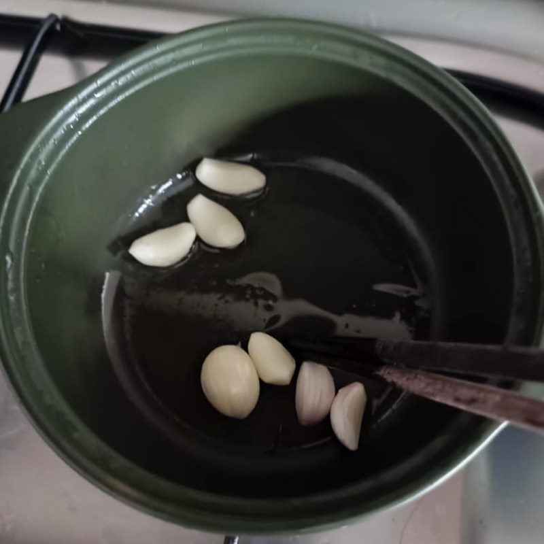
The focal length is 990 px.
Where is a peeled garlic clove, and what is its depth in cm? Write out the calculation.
Position in the image: (230, 381)
Opposite edges: (219, 346), (242, 419)
Span in the image = √((242 - 219)² + (419 - 346)²) = 77 px
Physical span ≈ 2.5 cm
Depth = focal length × physical span / span in the image = 990 × 2.5 / 77 = 32.1 cm
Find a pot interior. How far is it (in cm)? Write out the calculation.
Position in the image: (294, 249)
Opposite edges: (35, 337), (494, 191)
Span in the image = √((494 - 35)² + (337 - 191)²) = 482 px
Physical span ≈ 16.8 cm
Depth = focal length × physical span / span in the image = 990 × 16.8 / 482 = 34.5 cm
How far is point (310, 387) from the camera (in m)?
0.33
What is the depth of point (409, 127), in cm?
33.6
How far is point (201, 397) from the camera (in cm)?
33.7
